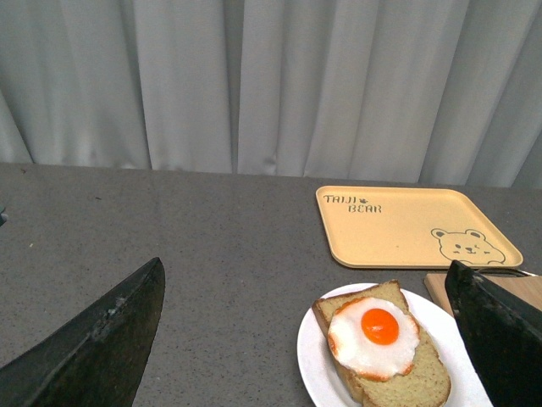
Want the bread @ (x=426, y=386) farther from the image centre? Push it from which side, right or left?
left
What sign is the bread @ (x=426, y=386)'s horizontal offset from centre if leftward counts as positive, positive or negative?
negative
